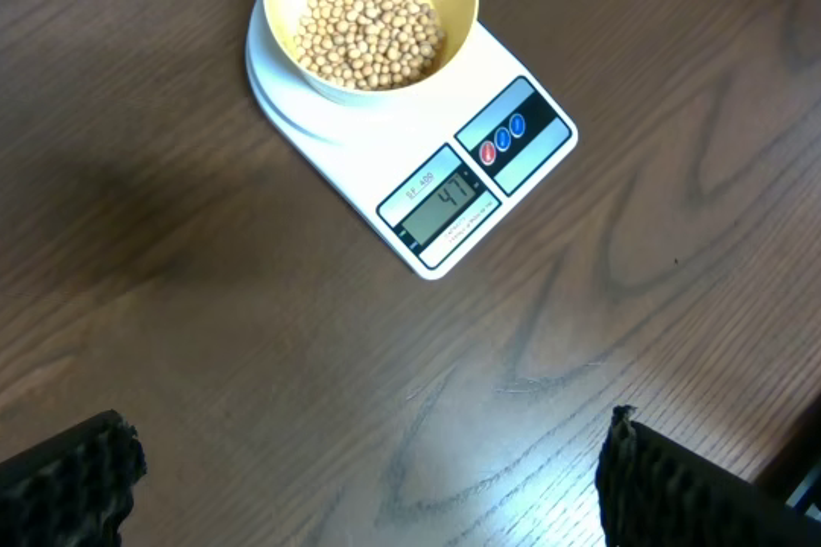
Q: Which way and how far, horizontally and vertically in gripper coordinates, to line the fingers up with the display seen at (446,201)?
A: 48 millimeters right / 29 millimeters down
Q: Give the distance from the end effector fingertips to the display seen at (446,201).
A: roughly 250 millimeters
